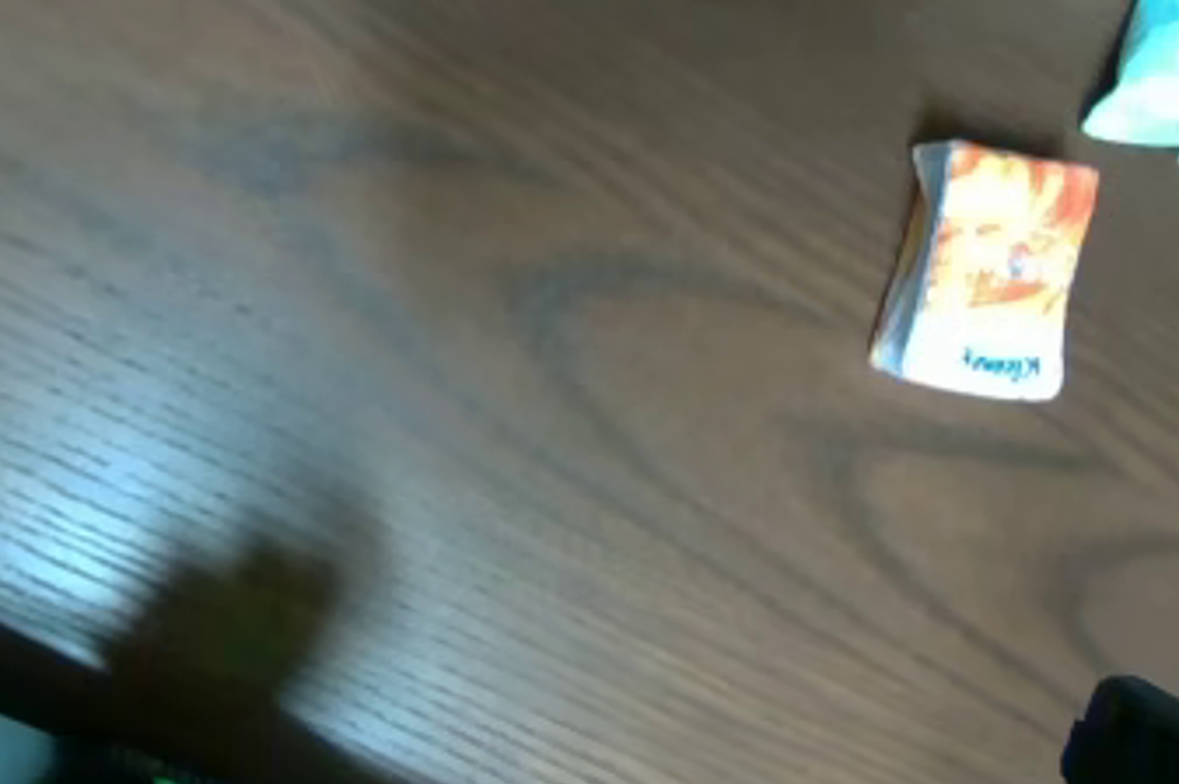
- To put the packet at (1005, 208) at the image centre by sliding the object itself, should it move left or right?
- left
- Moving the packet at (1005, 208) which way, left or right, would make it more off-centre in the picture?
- right
